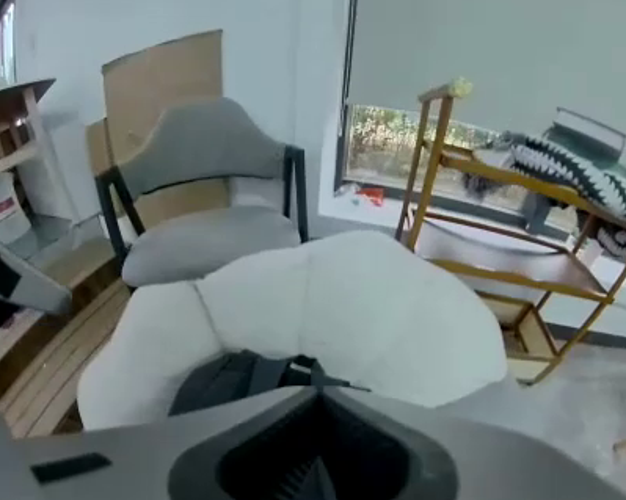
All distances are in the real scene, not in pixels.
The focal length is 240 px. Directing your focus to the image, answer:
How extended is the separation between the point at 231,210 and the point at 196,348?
1.444 ft

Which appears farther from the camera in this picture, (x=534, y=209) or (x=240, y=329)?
(x=534, y=209)

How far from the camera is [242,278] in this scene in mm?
458

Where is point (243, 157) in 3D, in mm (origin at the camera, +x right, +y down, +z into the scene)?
(-222, -301, 733)

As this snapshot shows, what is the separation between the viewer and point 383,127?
914mm

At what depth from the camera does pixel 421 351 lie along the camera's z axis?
41.1cm

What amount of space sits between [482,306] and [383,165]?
76.3cm

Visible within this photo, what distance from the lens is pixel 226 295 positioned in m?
0.45

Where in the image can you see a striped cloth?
(578, 185)

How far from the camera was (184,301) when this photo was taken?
1.419 feet

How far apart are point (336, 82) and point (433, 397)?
90.7 centimetres

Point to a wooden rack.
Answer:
[513, 232]

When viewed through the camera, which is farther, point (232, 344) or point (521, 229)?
point (521, 229)

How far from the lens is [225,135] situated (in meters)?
0.71

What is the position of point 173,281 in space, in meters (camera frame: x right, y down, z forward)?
(-0.286, 0.060, 0.442)

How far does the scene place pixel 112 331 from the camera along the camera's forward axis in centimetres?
65.6

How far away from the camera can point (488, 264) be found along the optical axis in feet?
1.59

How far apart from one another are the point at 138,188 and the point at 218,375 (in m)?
0.55
